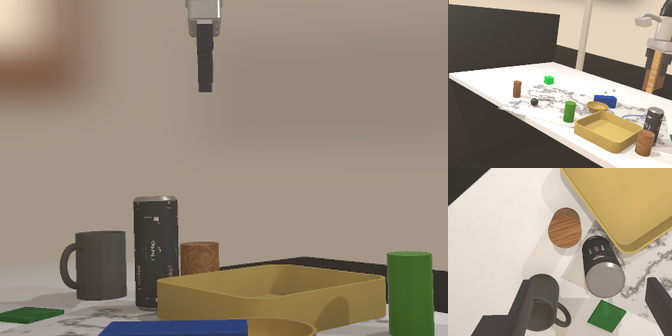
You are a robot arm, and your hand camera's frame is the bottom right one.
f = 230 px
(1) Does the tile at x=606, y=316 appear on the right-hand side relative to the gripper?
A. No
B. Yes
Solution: B.
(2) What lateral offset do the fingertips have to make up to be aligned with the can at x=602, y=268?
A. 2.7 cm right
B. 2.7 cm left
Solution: A.
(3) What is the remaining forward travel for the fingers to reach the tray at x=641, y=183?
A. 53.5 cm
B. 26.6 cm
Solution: B.
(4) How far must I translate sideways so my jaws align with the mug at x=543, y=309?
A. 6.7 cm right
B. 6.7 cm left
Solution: B.
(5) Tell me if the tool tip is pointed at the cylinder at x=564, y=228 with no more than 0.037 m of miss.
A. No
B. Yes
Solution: B.
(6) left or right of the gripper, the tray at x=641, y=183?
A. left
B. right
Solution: B.
